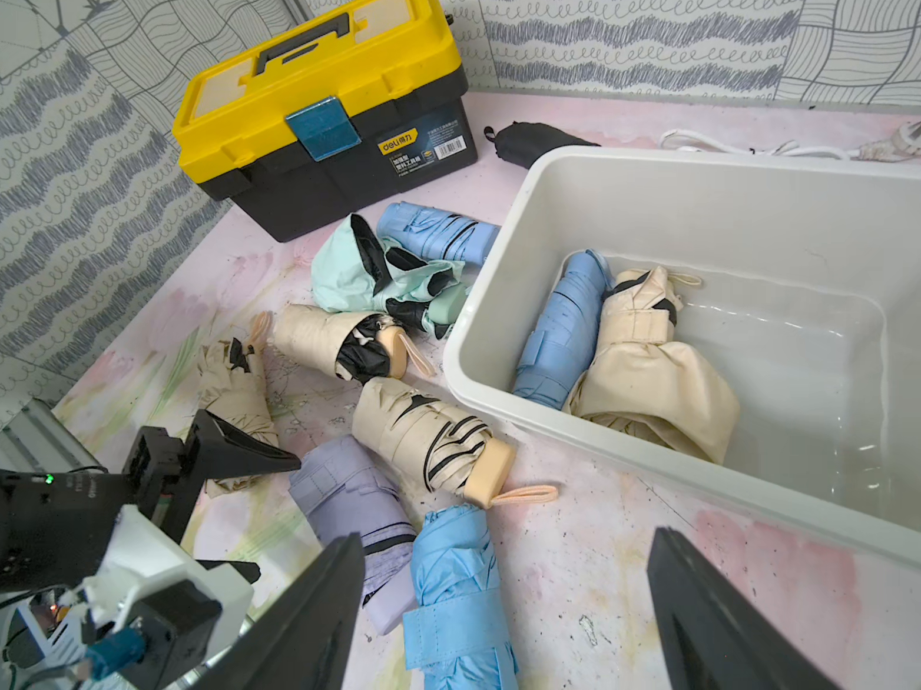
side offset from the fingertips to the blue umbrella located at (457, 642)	left by 3.0 cm
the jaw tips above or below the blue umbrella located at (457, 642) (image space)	above
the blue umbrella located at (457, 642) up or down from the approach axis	down
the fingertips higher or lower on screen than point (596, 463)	lower
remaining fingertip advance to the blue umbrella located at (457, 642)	8.4 cm
